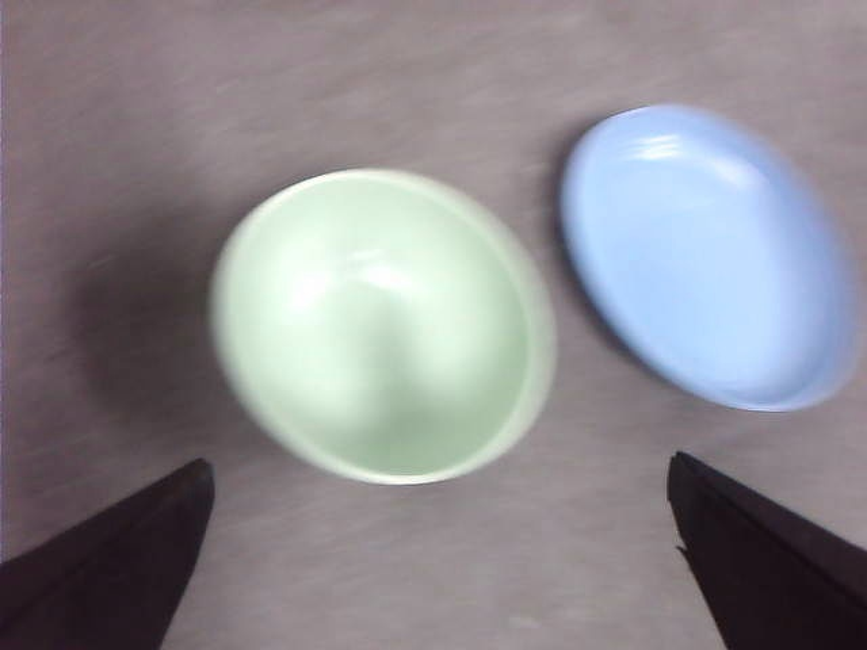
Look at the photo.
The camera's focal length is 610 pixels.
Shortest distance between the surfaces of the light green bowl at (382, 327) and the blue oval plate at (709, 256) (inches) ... 2.0
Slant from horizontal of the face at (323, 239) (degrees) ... 63
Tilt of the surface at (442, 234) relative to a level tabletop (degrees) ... 62
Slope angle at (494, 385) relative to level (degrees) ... 56
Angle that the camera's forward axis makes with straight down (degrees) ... 28
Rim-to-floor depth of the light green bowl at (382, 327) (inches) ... 2.0
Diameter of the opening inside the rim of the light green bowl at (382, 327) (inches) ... 5.2
